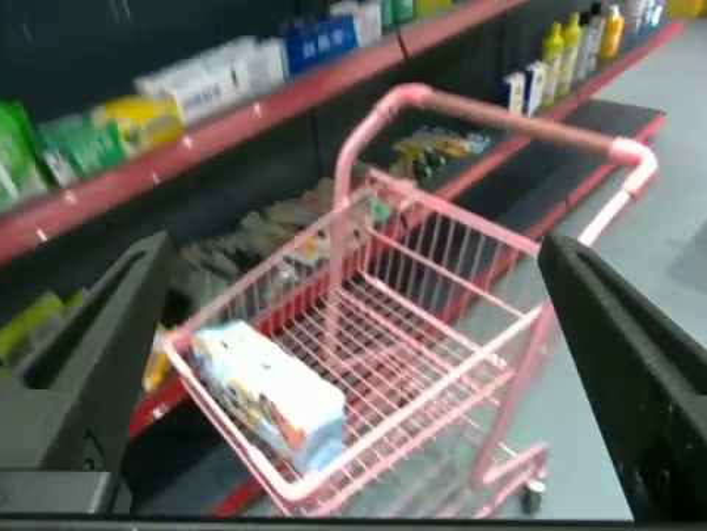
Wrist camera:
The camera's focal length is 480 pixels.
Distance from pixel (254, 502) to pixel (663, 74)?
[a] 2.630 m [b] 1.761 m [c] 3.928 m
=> [a]
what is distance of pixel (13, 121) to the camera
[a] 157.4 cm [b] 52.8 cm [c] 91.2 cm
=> [b]
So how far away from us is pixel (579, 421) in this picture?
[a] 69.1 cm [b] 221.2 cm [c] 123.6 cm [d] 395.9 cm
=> [c]
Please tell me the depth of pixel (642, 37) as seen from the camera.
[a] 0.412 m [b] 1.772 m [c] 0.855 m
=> [b]
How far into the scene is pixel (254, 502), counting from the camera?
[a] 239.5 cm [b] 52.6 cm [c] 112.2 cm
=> [c]
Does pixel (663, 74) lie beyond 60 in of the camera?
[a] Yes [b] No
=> [a]
